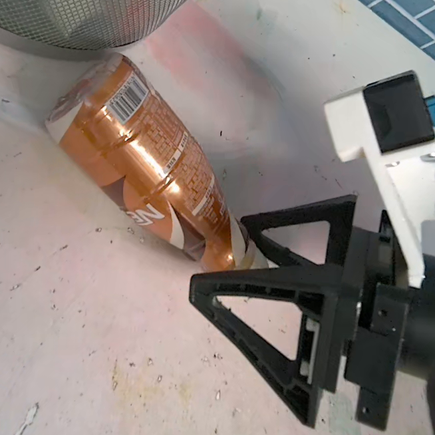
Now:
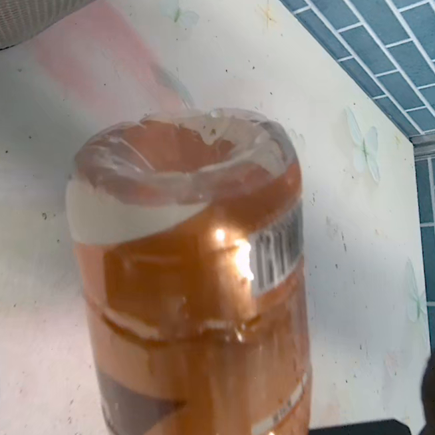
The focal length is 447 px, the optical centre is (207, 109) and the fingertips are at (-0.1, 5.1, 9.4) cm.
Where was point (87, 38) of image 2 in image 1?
[188, 35]
